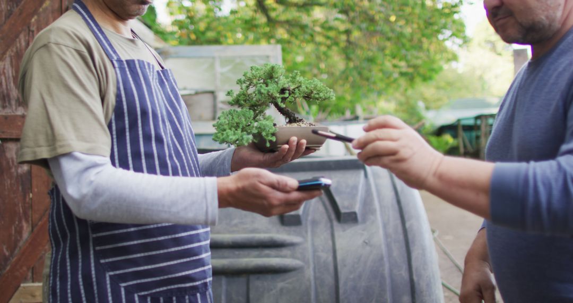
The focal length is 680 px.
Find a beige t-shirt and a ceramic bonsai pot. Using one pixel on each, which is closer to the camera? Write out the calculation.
Beige t-shirt: at (70, 89), depth ≈ 108.9 cm
Ceramic bonsai pot: at (291, 133), depth ≈ 131.1 cm
Depths: 108.9 < 131.1
Closer to the camera: beige t-shirt
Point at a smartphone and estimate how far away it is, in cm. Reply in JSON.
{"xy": [314, 183], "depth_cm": 112.9}
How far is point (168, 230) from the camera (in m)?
1.21
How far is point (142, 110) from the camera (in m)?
1.18
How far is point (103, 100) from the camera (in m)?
1.16
